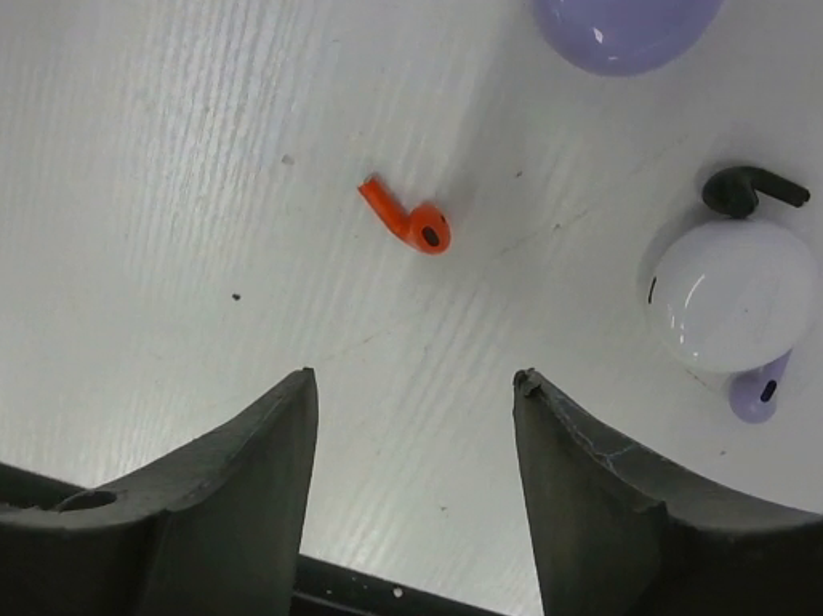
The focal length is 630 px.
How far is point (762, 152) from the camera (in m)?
0.184
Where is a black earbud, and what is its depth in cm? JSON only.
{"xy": [730, 191], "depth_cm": 18.0}
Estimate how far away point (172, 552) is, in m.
0.061
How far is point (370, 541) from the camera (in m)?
0.250
